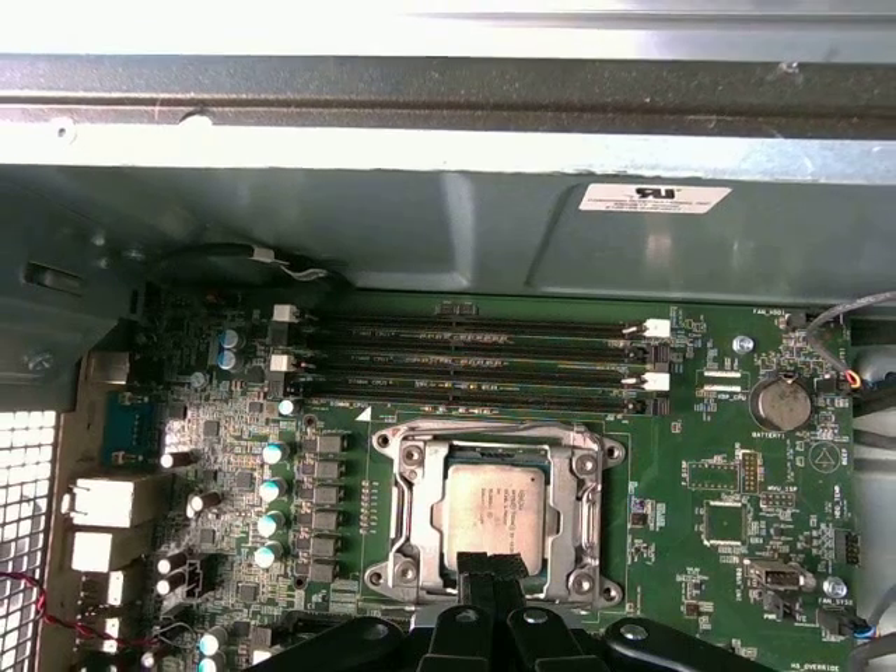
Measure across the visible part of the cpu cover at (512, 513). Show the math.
Physical size ≈ 8.3 cm
Edge pixels: (391, 508), (600, 518)
Apparent size = sqrt((600 - 391)^2 + (518 - 508)^2) = 209 px
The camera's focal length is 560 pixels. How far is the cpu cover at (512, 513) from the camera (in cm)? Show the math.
Distance from the camera = focal length * physical size / apparent size = 560 * 8.3 / 209 = 22.2 cm
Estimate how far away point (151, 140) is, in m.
0.090
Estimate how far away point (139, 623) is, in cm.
22.6
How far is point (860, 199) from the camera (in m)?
0.117
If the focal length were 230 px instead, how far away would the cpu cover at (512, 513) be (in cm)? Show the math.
Distance from the camera = focal length * physical size / apparent size = 230 * 8.3 / 209 = 9.1 cm
